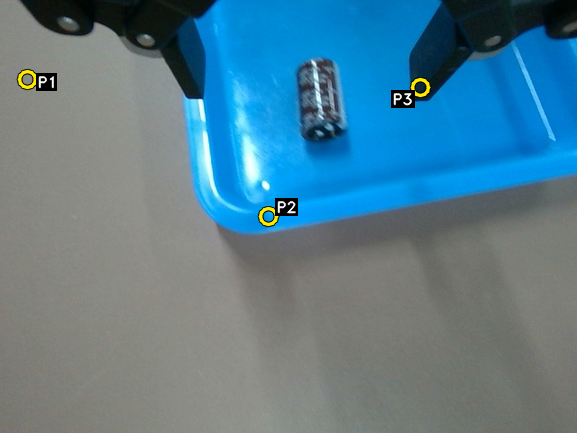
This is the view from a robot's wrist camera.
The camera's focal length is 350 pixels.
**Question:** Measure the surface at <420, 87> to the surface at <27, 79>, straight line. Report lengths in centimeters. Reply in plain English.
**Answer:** The distance is about 28.5 cm.

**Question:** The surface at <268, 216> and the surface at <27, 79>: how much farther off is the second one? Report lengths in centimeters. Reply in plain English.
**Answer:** 6.9 cm more distance.

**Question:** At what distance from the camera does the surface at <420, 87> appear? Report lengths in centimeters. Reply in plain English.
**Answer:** Its depth is about 14.0 cm.

